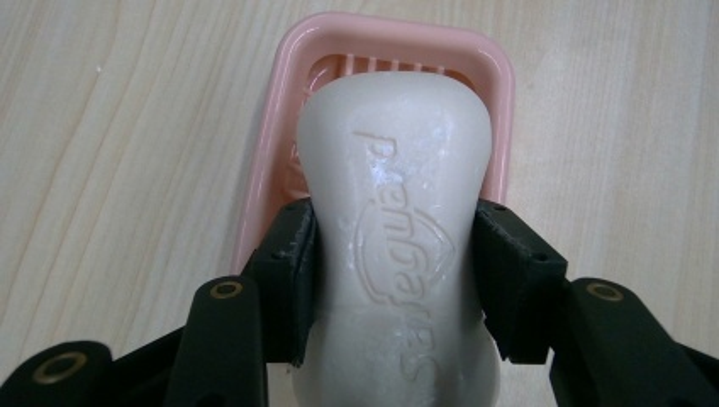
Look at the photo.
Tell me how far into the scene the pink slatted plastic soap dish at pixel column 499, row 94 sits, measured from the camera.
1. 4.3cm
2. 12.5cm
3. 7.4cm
2.

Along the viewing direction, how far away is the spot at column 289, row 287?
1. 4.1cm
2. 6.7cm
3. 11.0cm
2.

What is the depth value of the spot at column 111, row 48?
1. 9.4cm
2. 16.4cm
2.

